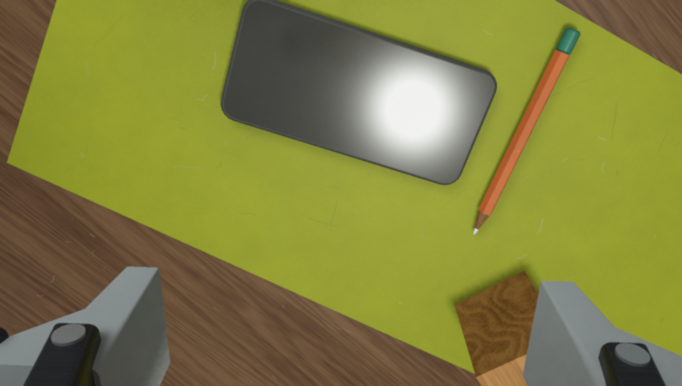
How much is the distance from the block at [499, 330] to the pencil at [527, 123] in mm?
116
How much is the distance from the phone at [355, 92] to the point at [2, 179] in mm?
217
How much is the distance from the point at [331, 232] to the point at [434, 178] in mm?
71
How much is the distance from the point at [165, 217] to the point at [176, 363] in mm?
109
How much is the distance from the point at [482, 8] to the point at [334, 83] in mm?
86
